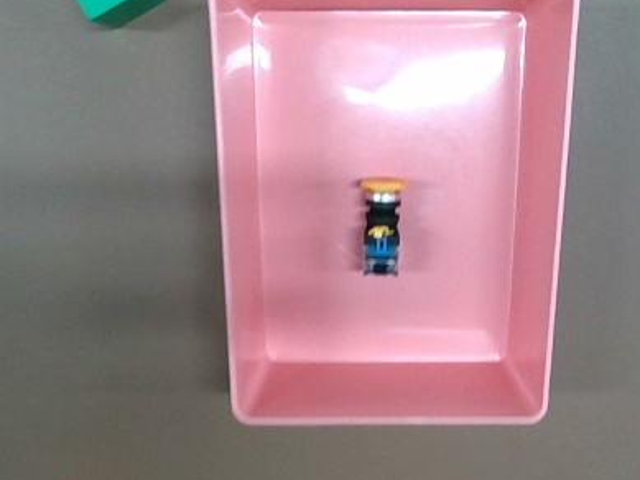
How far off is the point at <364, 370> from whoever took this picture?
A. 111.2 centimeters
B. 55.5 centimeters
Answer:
B
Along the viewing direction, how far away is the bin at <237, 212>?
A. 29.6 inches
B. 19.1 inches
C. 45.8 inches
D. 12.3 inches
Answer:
B
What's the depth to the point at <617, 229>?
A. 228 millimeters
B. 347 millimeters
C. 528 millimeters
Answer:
C
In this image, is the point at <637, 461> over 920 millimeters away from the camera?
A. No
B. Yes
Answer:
A
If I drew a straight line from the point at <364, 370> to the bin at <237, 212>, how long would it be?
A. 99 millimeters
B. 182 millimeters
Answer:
B
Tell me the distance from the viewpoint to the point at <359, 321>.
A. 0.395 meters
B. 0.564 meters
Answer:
B
